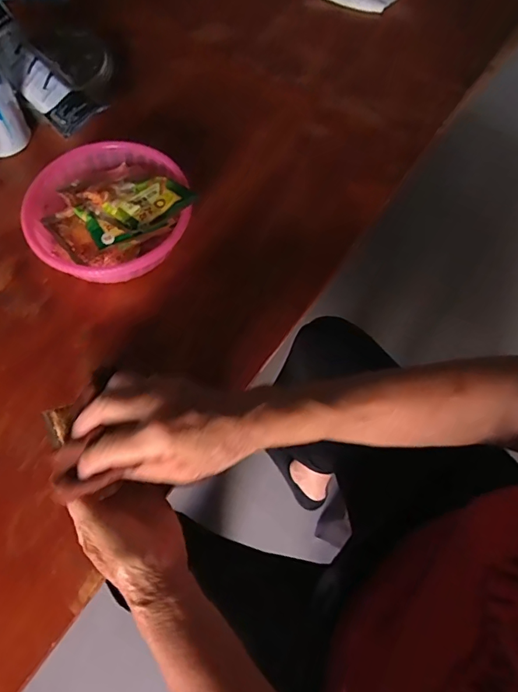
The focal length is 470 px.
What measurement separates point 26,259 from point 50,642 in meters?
0.364

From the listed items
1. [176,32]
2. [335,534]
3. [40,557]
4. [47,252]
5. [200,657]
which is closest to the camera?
[200,657]

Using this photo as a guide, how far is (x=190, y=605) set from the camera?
1.064 feet

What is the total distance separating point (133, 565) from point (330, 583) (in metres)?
0.200

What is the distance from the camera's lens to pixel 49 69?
0.525 meters

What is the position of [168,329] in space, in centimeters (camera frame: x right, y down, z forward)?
(-9.3, -1.6, 46.3)

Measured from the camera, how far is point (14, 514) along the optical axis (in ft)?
1.250

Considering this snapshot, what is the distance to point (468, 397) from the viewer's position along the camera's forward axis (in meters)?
0.346

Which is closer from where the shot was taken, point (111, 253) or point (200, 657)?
point (200, 657)

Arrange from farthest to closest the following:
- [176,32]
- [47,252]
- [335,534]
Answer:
[335,534] → [176,32] → [47,252]

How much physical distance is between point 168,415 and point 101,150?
0.338 m

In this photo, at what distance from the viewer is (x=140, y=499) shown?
37.8cm

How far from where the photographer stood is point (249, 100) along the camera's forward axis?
0.593 metres

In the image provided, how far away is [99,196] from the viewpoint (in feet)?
1.522

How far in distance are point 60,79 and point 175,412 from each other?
0.440 metres

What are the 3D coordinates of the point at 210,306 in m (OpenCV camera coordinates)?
(-0.051, -0.040, 0.474)

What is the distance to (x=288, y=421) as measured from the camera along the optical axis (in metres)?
0.338

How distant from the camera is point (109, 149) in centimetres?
50.1

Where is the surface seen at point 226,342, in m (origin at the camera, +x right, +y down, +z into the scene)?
(-0.034, -0.004, 0.466)

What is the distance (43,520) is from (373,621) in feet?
0.936

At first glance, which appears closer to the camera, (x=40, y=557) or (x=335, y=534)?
(x=40, y=557)

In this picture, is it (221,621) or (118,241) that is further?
(118,241)

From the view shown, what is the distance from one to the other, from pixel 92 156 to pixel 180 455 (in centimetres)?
36.4
